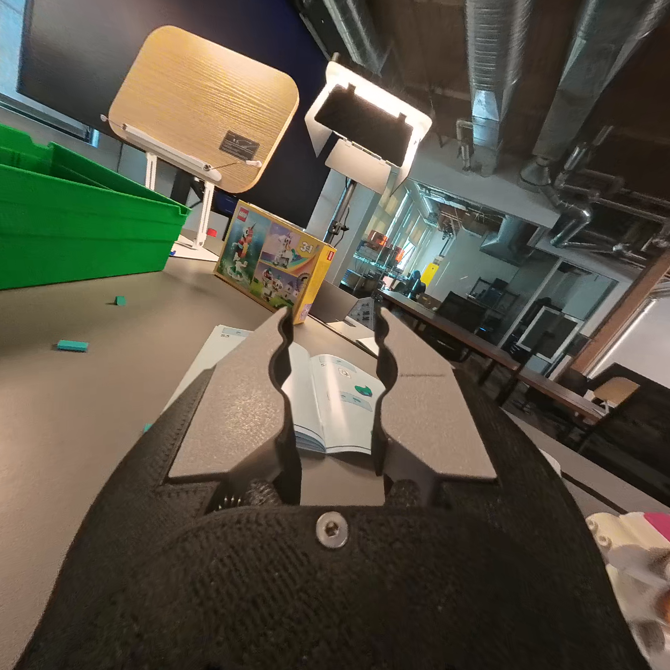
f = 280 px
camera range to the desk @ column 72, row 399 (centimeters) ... 17.6
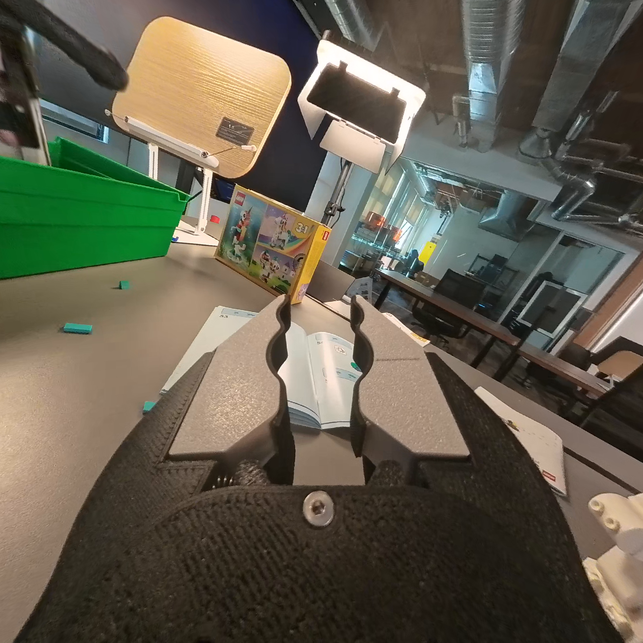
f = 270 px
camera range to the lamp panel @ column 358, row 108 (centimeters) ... 48.1
